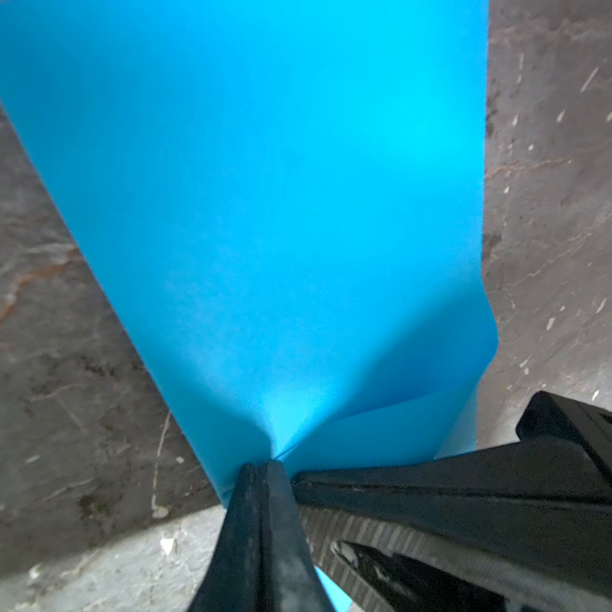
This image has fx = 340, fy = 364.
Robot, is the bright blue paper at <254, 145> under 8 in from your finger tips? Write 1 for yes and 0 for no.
1
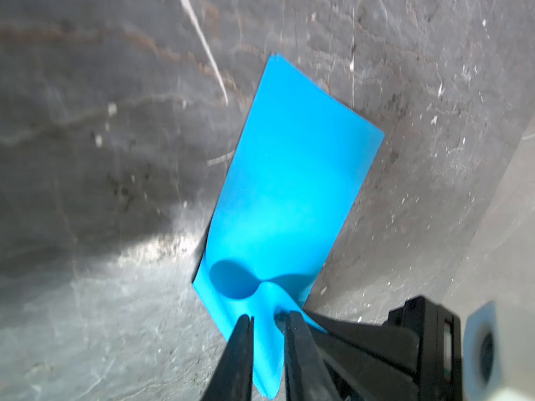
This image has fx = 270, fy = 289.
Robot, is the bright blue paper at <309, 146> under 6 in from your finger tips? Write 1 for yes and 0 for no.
1
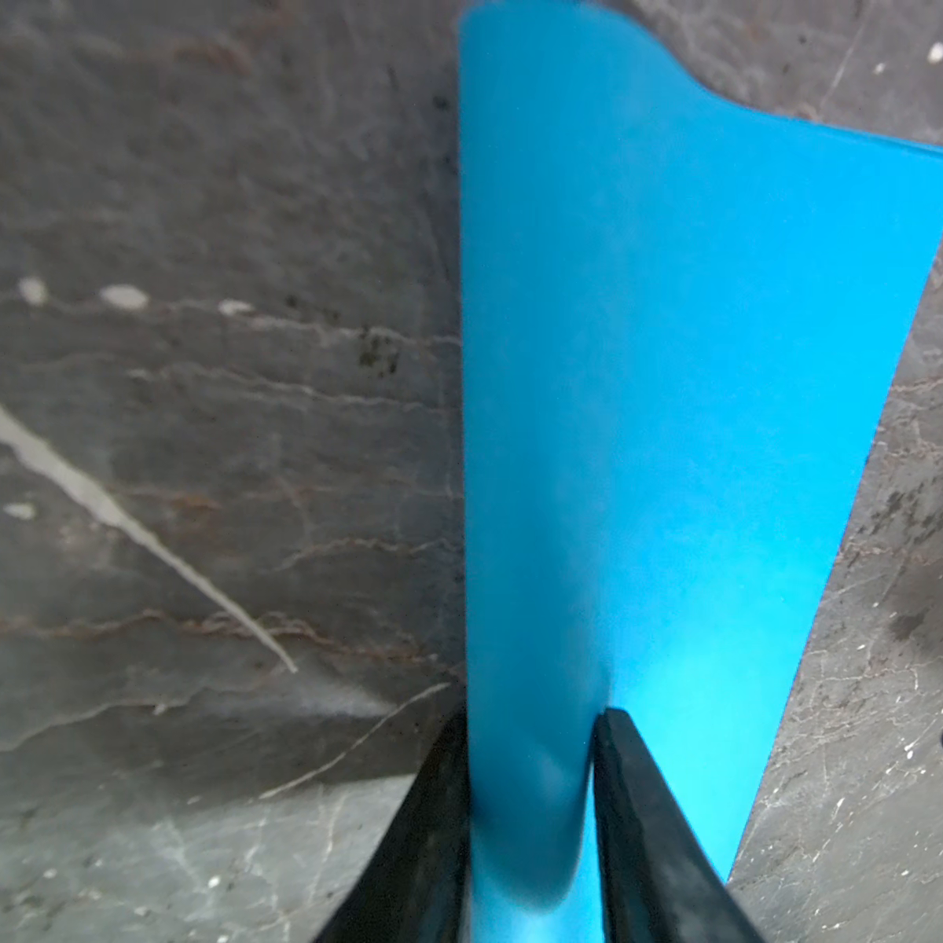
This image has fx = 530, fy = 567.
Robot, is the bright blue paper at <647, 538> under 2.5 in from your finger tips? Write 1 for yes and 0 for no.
1
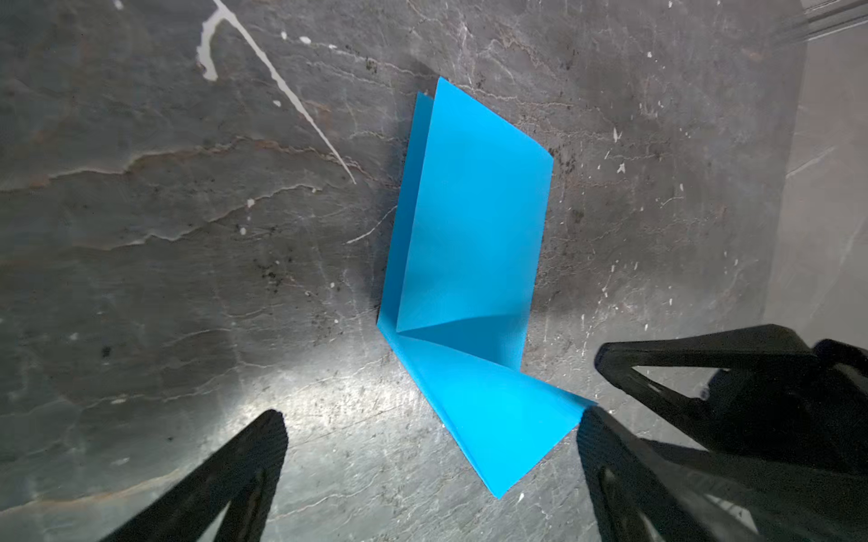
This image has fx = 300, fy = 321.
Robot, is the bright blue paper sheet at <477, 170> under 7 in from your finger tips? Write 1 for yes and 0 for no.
1
